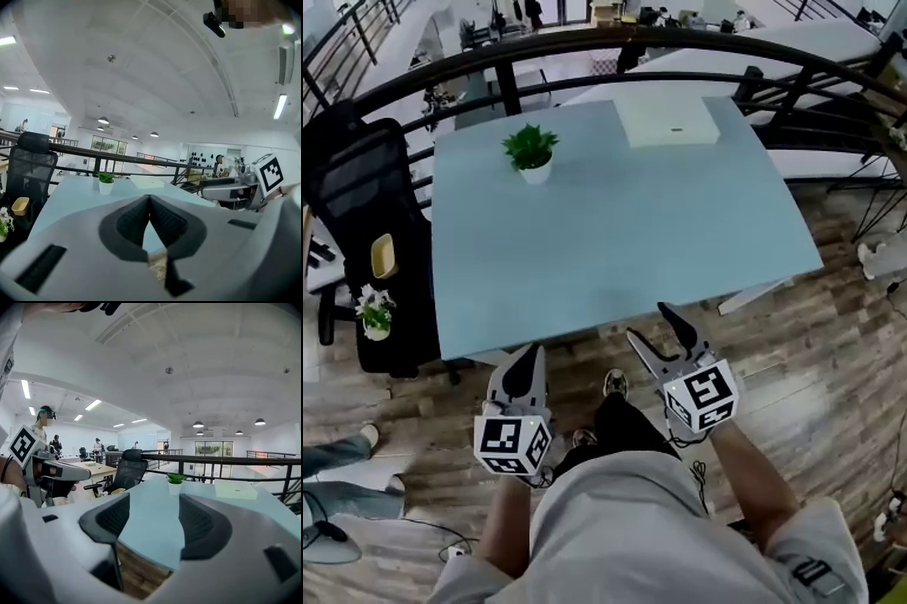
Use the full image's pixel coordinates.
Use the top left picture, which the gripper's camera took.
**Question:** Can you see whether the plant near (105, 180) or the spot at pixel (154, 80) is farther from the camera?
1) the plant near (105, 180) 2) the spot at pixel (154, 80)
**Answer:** 2

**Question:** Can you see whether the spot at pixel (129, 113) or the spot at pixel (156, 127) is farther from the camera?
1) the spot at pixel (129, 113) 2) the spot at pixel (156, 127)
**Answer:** 2

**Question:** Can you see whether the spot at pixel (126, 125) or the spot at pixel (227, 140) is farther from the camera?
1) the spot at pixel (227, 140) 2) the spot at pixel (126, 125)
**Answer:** 2

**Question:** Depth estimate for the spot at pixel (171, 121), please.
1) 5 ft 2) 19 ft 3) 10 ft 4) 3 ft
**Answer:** 2

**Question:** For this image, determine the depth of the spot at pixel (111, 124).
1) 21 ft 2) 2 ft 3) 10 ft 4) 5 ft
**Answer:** 1

